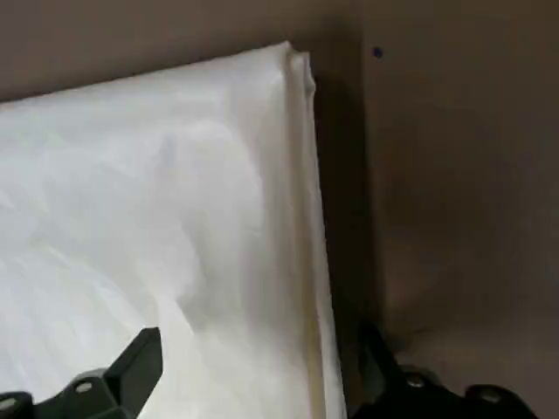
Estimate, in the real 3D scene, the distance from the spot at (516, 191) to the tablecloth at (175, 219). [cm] 12 cm
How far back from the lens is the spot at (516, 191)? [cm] 11 cm
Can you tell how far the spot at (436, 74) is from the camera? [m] 0.10 m
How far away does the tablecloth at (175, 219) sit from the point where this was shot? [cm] 14 cm
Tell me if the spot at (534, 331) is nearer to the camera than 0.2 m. yep
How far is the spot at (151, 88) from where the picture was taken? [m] 0.12 m
